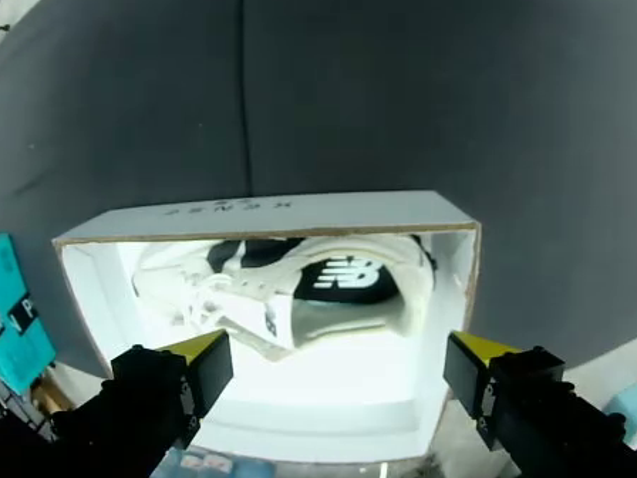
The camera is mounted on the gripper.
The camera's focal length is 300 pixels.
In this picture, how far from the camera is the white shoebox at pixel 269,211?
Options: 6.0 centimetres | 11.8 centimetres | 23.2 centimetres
23.2 centimetres

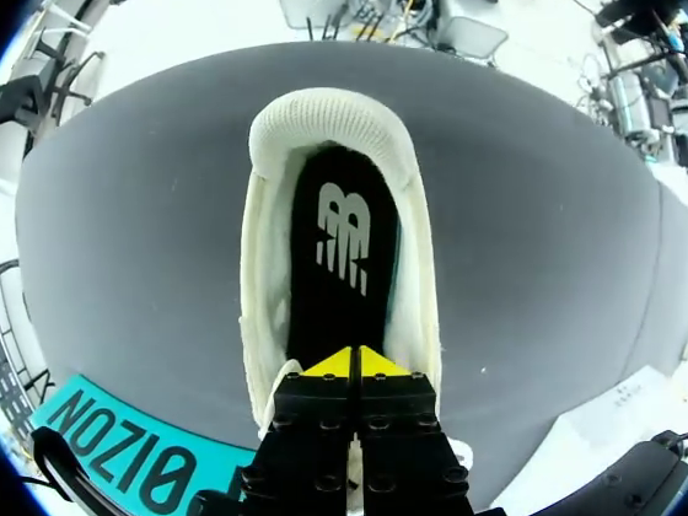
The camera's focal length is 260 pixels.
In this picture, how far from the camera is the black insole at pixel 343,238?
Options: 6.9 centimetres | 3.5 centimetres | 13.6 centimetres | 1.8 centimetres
13.6 centimetres

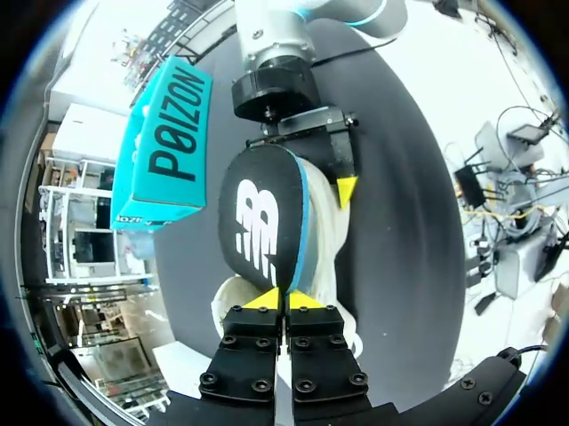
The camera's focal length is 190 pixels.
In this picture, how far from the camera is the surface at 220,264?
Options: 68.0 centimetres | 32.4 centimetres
32.4 centimetres

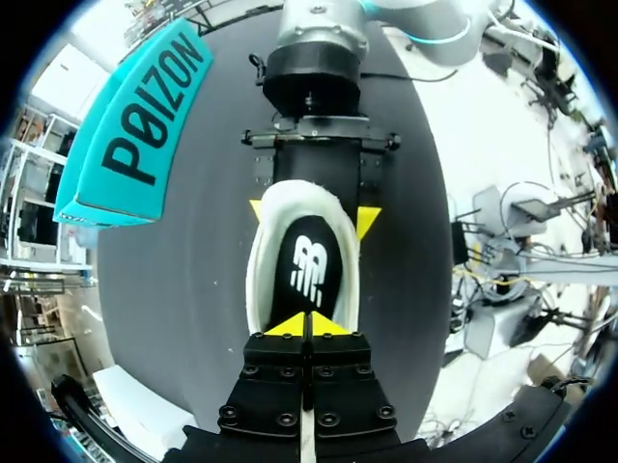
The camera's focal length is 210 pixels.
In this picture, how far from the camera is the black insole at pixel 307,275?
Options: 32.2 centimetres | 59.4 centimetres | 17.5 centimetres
17.5 centimetres

